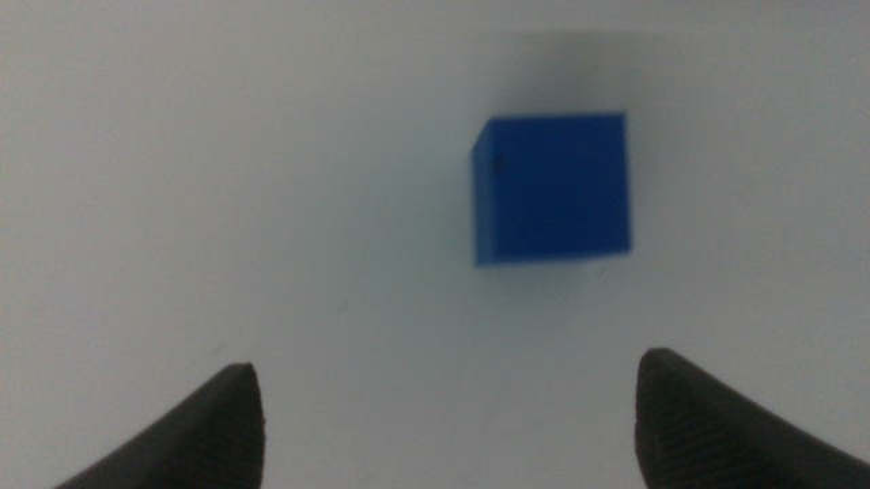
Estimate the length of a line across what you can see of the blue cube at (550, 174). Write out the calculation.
True size ≈ 5.2 cm
Endpoints: (548, 116), (554, 260)
Apparent size = √((554 - 548)² + (260 - 116)²) = 144 px
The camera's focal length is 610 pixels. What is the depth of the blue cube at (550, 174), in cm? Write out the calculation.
Depth = focal length × true size / apparent size = 610 × 5.2 / 144 = 22.0 cm
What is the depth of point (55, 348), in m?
0.257
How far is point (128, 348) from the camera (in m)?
0.258
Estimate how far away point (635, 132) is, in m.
0.280
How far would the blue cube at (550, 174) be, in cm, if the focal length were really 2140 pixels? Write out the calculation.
Depth = focal length × true size / apparent size = 2140 × 5.2 / 144 = 77.3 cm
